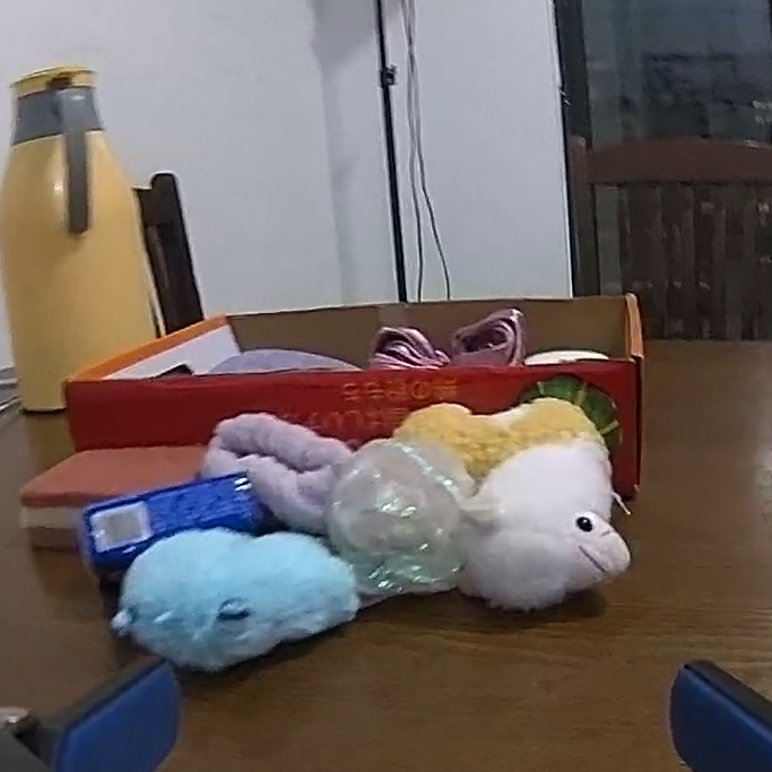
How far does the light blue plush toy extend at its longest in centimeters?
Estimated 8.9 cm.
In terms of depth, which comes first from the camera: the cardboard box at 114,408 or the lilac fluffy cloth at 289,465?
Going with the lilac fluffy cloth.
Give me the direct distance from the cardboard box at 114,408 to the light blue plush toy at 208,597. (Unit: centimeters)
It's about 22.3 cm.
